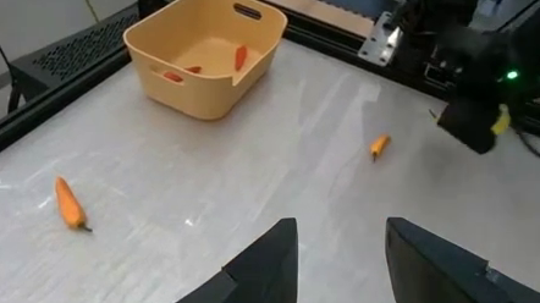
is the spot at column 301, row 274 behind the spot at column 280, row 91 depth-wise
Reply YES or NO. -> NO
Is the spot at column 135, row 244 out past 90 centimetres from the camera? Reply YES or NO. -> NO
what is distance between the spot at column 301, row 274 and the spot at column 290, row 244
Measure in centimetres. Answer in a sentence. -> They're about 31.1 centimetres apart.
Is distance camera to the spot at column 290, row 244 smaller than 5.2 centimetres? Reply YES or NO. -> NO
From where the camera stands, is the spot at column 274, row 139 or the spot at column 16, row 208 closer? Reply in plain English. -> The spot at column 16, row 208, by the look of it.
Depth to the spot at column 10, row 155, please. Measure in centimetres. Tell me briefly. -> Close to 44.2 centimetres.
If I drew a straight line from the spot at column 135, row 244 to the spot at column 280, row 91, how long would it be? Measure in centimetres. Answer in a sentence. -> The distance is about 30.2 centimetres.
